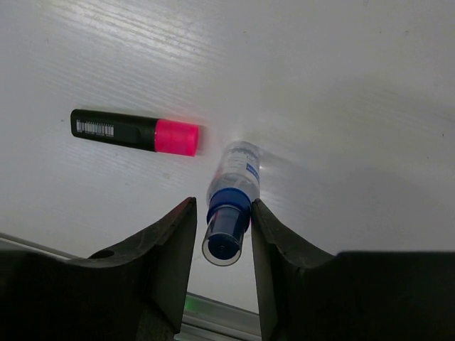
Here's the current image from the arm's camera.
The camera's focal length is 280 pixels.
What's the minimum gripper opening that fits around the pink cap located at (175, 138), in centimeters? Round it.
3 cm

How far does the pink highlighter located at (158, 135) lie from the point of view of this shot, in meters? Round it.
0.22 m

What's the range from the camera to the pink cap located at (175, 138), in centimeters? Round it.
22 cm

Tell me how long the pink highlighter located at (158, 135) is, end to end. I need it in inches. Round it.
4 in

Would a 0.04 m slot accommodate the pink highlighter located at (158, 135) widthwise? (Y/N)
Y

